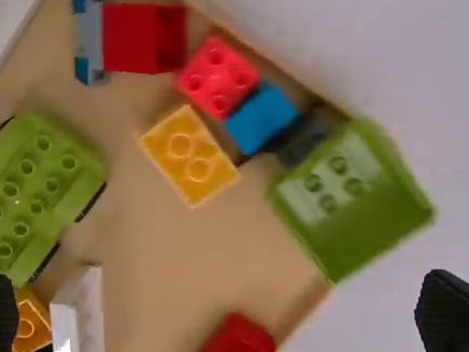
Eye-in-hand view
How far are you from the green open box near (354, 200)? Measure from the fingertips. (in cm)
14.1 cm
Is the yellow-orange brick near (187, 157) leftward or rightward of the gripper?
Left
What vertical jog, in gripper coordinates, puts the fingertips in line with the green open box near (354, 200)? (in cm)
4.9 cm down
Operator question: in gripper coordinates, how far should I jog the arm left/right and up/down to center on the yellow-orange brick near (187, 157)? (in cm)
1.6 cm to the left, then 3.4 cm down
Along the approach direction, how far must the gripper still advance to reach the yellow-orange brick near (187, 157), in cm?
13.0 cm
